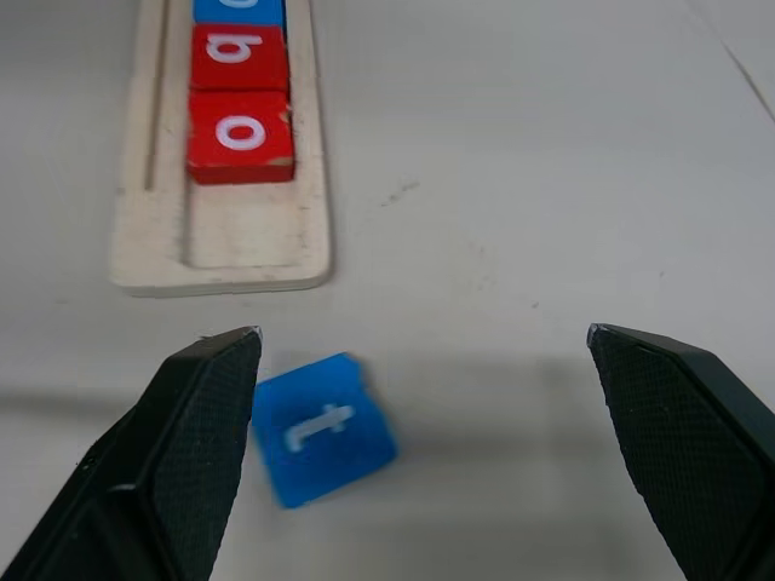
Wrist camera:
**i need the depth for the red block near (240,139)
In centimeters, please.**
14.4 centimeters

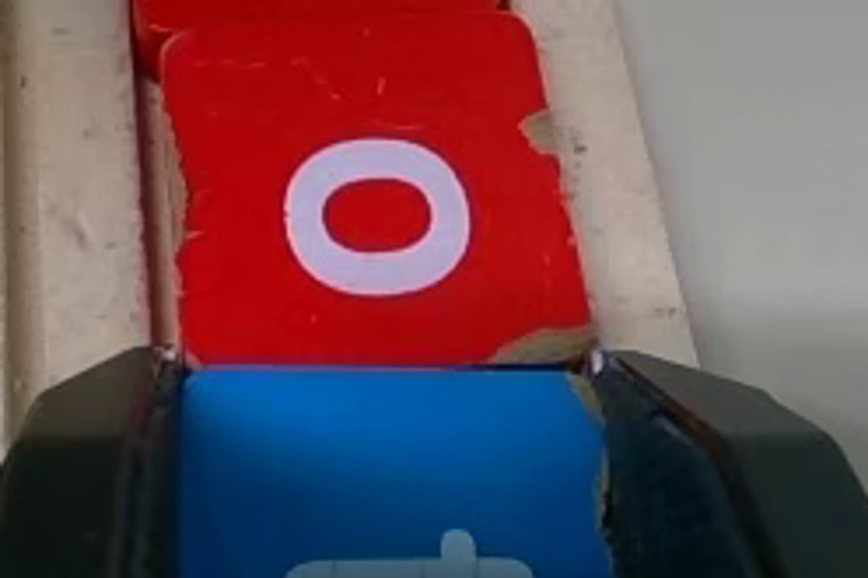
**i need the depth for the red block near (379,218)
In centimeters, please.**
10.0 centimeters

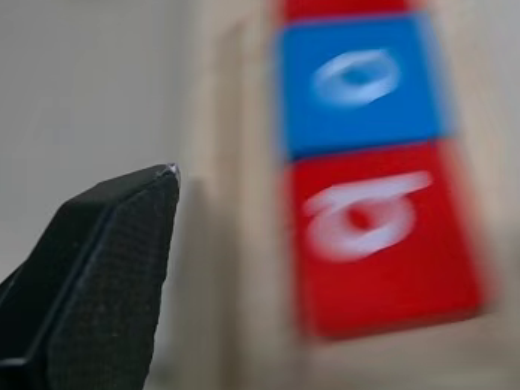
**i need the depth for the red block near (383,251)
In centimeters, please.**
9.5 centimeters

